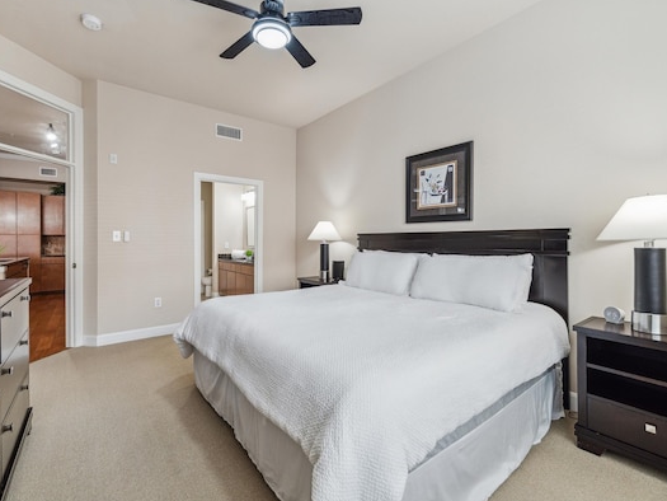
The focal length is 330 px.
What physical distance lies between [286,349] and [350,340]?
30 centimetres

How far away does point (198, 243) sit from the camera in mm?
4295

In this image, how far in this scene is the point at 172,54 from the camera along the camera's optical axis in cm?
310

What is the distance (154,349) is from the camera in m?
3.56

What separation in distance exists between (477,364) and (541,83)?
2315 mm

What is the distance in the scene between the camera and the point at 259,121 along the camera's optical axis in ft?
16.2

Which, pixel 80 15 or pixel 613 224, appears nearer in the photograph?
pixel 613 224

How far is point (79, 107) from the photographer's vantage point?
358cm

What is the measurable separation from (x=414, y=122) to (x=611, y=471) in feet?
10.1

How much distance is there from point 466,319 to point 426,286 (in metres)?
0.79

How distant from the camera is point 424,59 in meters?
3.37

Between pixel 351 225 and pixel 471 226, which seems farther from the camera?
pixel 351 225

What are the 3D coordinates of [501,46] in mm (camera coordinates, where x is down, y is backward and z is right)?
(-1694, -2885, 1380)

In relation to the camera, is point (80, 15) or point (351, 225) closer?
point (80, 15)

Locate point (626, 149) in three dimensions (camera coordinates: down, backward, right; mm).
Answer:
(-655, -2316, 1898)

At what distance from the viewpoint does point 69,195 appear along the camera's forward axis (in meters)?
3.55

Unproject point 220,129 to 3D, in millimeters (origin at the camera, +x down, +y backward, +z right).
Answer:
(-1692, -4546, -1598)

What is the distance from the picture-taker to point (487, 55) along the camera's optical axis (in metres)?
2.98

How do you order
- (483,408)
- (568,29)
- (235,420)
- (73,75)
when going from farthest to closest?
(73,75)
(568,29)
(235,420)
(483,408)

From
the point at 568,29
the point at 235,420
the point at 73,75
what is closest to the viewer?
the point at 235,420

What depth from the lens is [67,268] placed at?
3.57m

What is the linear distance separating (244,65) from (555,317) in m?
3.49

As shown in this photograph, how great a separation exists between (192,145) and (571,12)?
3.99 meters
